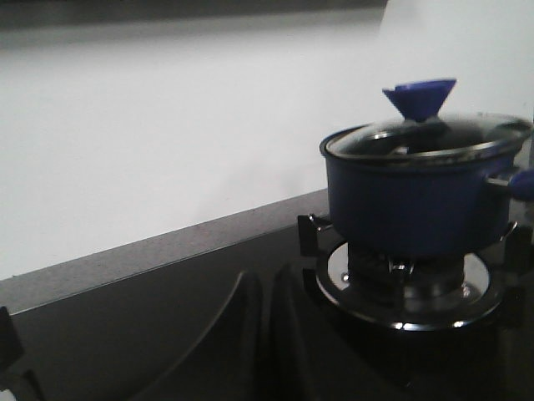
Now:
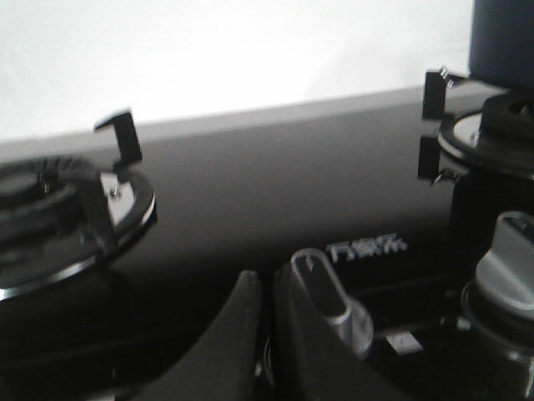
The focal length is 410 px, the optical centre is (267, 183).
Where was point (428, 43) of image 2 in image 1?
[308, 159]
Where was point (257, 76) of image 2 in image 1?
[151, 205]
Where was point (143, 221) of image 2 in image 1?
out of view
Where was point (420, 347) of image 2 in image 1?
out of view
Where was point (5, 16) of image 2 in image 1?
out of view
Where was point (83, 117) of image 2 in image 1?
out of view
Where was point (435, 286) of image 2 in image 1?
out of view
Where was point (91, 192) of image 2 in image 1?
out of view
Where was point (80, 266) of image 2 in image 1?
out of view
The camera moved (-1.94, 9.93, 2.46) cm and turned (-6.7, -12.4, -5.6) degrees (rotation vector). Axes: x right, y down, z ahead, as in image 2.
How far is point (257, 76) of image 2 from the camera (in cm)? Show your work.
In image 1: (151, 205)
Lens distortion: small
Corrected for the turn = (151, 205) rotated by (6.7, 12.4, 5.6) degrees = (243, 150)
Parallax in y = 150 − 76 = 74 px
Pixels from centre = 150 − 183 = -33 px
Depth = (focal length × move down − pixels from centre × move ahead) / parallax = (410 × 9.93 − (-33) × 2.46) / 74 = (4071.3 − (-81.18)) / 74 = 4152.48 / 74 = 56.1 cm
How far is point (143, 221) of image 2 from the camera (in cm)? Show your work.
In image 1: out of view, so can't triangulate
Depth ≈ 31.2 cm
